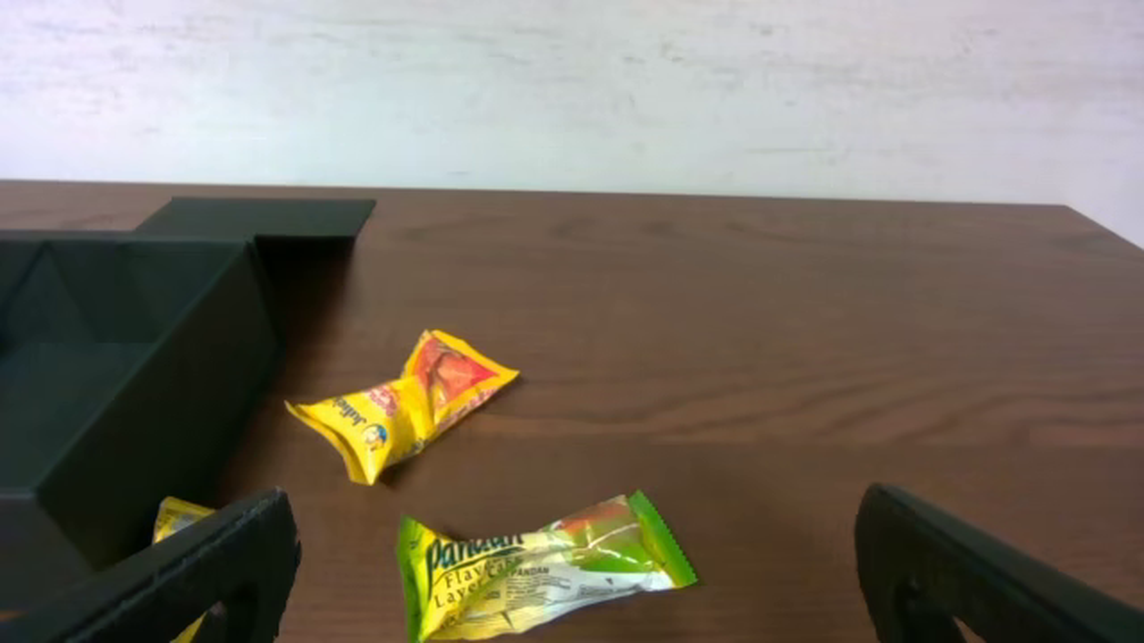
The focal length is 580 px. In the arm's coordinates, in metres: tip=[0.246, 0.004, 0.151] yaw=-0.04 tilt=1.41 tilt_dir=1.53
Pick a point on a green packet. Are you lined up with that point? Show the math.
Green packet: at (542, 561)
Going straight down, the gripper lands: below the image
Offset right in the image ≈ -0.010 m
Offset up in the image ≈ 0.087 m
Image right, in the arm's axes = (cos(yaw), sin(yaw)) = (cos(-0.04), sin(-0.04)) = (0.999, -0.040)
Image up, in the arm's axes = (-sin(yaw), cos(yaw)) = (0.040, 0.999)
Move = offset right × image right + offset up × image up = -0.010 × (0.999, -0.040) + 0.087 × (0.040, 0.999) = (-0.007, 0.087) m
New position = tip + move = (0.246, 0.004) + (-0.007, 0.087) = (0.239, 0.091) m
Distance to move = √((-0.007)² + 0.087²) = 0.087 m
Lined up (within 0.02 m)? 0.087 ≥ 0.02, so no
